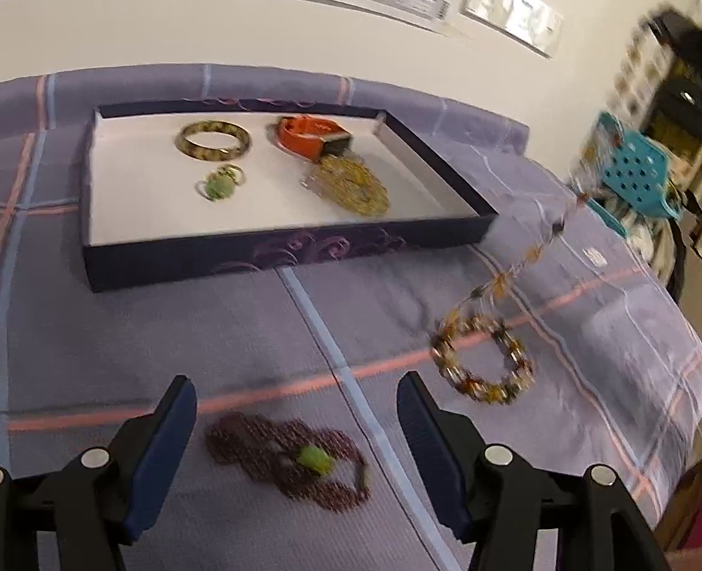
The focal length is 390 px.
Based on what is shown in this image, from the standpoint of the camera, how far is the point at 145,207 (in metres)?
0.219

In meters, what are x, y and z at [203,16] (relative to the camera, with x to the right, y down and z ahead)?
(-0.139, -0.275, 0.300)

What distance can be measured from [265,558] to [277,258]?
15.5cm

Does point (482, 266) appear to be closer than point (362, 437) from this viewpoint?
No

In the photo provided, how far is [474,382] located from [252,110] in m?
0.293

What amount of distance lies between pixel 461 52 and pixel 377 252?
0.416m

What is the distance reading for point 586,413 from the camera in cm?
21.9

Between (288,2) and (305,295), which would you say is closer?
(305,295)

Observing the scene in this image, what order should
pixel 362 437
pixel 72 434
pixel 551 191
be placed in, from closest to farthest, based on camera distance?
1. pixel 72 434
2. pixel 362 437
3. pixel 551 191

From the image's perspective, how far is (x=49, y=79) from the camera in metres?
0.245

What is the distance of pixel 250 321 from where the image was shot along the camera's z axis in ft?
0.623

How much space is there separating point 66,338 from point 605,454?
322 mm

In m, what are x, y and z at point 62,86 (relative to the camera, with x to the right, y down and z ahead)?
(-0.269, -0.195, 0.255)

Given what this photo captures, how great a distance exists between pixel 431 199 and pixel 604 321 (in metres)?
0.205

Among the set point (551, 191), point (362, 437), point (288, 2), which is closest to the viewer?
point (362, 437)

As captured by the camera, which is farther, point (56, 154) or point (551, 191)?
point (551, 191)

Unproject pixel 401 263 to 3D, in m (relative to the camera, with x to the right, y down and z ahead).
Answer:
(0.035, -0.015, 0.264)

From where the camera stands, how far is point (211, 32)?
0.318 m

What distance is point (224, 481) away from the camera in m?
0.130

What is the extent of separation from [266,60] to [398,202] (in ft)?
0.751

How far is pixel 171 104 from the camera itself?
0.280 meters

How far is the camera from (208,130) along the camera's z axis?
30.8cm

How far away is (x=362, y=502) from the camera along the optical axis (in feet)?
0.467
